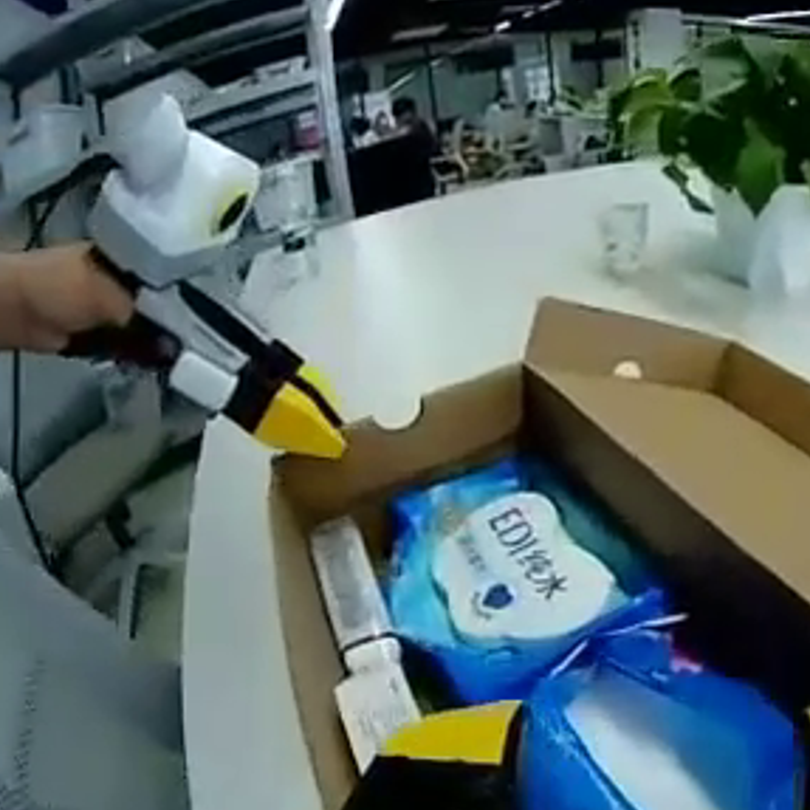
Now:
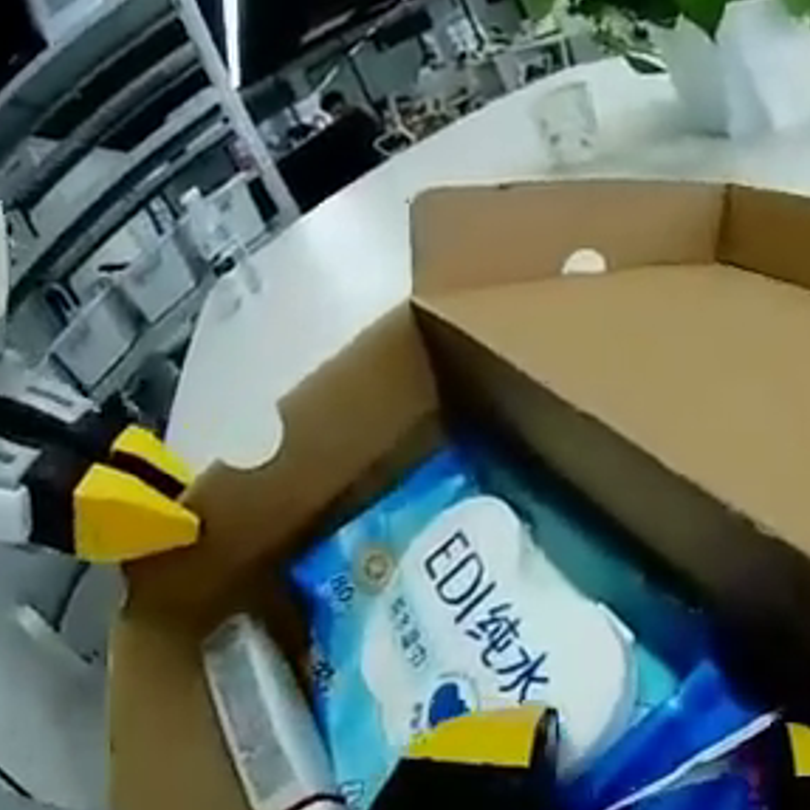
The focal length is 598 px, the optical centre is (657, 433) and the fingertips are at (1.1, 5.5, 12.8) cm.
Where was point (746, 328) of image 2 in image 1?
[717, 438]
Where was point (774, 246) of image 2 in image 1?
[747, 390]
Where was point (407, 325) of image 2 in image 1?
[517, 378]
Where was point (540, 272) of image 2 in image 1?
[602, 369]
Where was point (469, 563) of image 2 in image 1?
[522, 526]
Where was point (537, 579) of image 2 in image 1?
[561, 540]
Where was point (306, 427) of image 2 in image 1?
[435, 418]
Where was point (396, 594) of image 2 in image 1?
[463, 535]
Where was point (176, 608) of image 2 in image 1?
[301, 500]
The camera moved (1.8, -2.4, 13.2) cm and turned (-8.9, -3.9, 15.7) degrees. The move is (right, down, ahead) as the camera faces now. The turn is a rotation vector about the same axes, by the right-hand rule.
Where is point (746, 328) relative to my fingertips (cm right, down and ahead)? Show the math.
Same point in image 1: (717, 438)
Lens distortion: small
Without the rotation = (717, 438) rotated by (8.9, 3.9, -15.7) degrees = (745, 323)
Disparity in y = 323 - 328 = -5 px, too small to triangulate
Depth ~ 17.9 cm
Right of the camera = (x - centre x) * depth / focal length = (746 - 657) * 17.9 / 598 = 2.7 cm
Down from the camera = (y - centre y) * depth / focal length = (328 - 433) * 17.9 / 598 = -3.1 cm
Offset = (right, down, depth) - fingertips = (2.7, -3.1, 17.9) - (1.1, 5.5, 12.8) = (1.6, -8.6, 5.1) cm
Would the fingertips close on that exact spot? no
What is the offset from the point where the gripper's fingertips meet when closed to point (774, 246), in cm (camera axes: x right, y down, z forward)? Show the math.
Same point in image 1: (747, 390)
Lens distortion: too large to triangulate
Depth ~ 25.2 cm
Right of the camera ~ 5.2 cm
Down from the camera ~ -8.3 cm
Offset = (right, down, depth) - fingertips = (5.2, -8.3, 25.2) - (1.1, 5.5, 12.8) = (4.1, -13.8, 12.4) cm
Would the fingertips close on that exact spot? no
